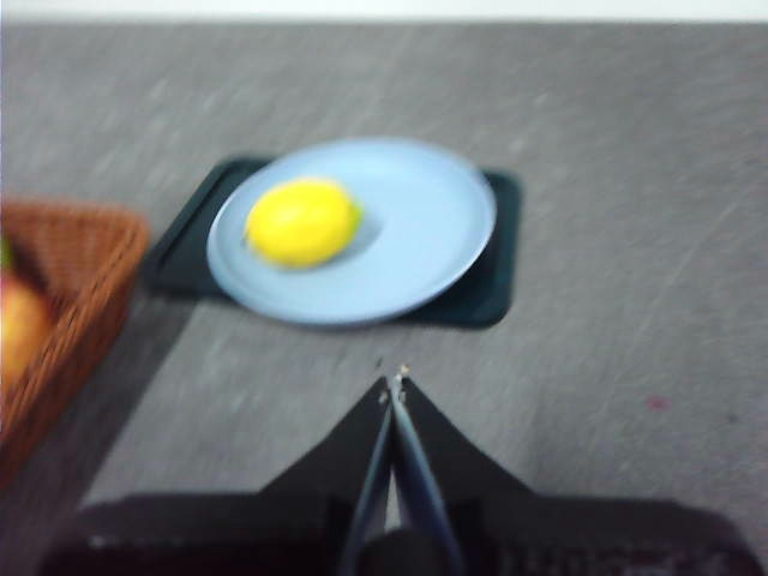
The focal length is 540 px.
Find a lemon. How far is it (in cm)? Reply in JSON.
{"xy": [298, 222], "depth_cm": 34.9}
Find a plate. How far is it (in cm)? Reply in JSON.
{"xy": [421, 229], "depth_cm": 40.2}
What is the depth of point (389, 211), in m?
0.421
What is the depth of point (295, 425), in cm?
31.0
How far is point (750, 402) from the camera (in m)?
0.296
